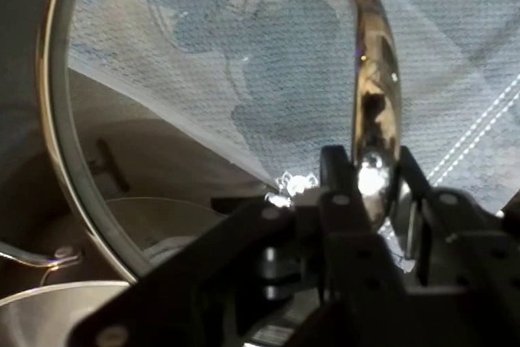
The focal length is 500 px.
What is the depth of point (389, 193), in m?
0.156
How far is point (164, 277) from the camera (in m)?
0.097
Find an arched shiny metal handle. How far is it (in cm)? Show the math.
Location: (377, 107)
Edges: (355, 86), (398, 84)
Size in pixels = sqrt((398 - 355)^2 + (86 - 84)^2) = 43 px
Real size: about 1.4 cm
Depth = focal length * real size / size in pixels = 500 * 1.4 / 43 = 16.3 cm
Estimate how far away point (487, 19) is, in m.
0.326
